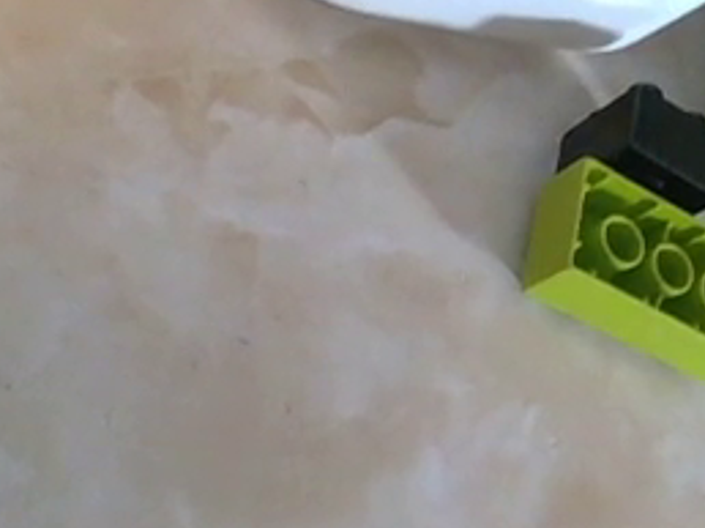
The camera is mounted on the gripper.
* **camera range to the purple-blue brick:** Can't see any purple-blue brick.
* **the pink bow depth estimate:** Not in this picture.
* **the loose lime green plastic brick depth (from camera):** 258mm.
